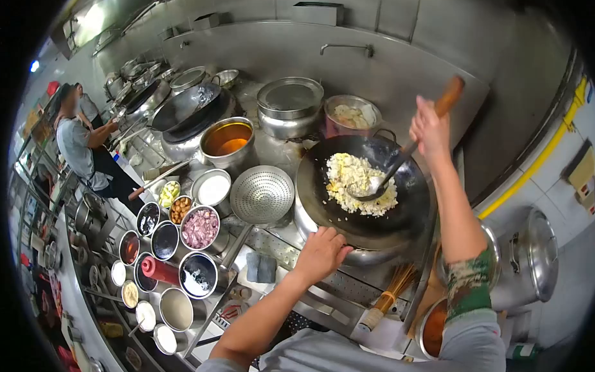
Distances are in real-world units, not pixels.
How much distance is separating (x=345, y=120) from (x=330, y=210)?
1.837 feet

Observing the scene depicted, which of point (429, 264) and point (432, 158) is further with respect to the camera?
point (429, 264)

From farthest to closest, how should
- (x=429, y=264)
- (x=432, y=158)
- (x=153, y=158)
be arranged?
1. (x=153, y=158)
2. (x=429, y=264)
3. (x=432, y=158)

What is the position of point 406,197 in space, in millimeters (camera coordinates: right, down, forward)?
(387, 41, 630)

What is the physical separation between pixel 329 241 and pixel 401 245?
1.409 ft

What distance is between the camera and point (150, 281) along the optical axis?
20.90 inches

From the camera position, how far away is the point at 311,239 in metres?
0.43

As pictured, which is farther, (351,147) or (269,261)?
(351,147)

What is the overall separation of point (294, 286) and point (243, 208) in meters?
0.45

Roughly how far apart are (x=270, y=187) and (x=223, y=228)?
9.37 inches

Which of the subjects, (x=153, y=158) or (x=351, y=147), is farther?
(x=153, y=158)

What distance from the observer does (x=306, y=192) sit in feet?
1.93

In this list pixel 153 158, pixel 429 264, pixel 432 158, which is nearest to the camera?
pixel 432 158

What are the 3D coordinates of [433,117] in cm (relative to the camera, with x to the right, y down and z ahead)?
(22.5, -11.7, 26.1)

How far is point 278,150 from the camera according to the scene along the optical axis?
956 mm

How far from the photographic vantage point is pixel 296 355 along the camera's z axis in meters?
0.28

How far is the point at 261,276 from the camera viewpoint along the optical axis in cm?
52.3

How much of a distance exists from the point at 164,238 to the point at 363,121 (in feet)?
3.50

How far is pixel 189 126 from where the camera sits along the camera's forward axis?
2.865 feet

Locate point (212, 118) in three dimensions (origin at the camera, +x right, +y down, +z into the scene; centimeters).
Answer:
(-43.7, -34.2, 90.8)

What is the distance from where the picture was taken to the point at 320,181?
0.68 m

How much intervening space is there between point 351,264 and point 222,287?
47.1cm

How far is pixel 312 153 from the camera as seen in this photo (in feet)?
2.29
